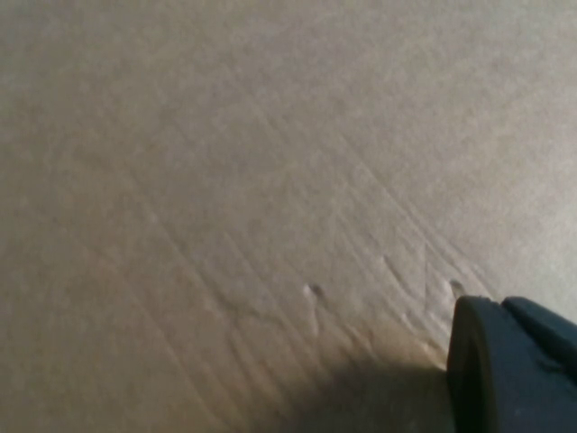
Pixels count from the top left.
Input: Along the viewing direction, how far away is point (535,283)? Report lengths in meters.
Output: 0.133 meters from the camera.
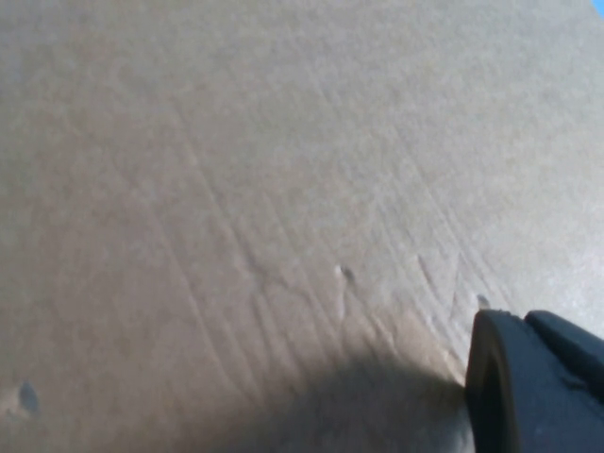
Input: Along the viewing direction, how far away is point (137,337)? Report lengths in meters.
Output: 0.095 meters from the camera.
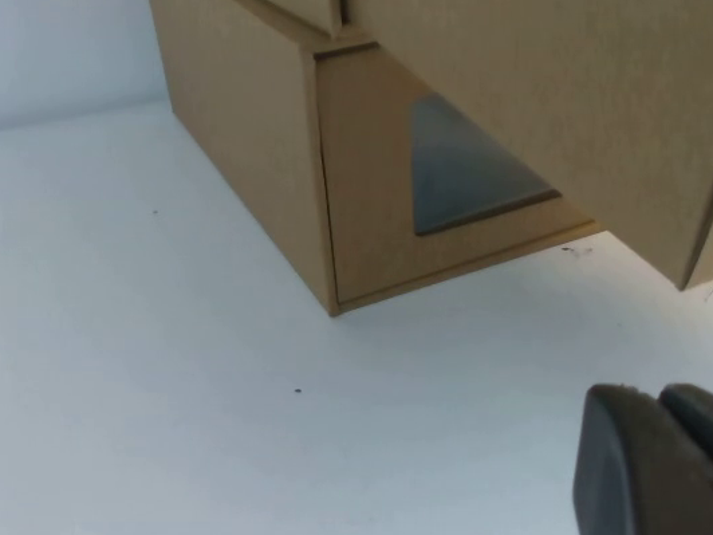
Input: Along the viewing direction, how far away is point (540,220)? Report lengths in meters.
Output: 0.469 meters from the camera.
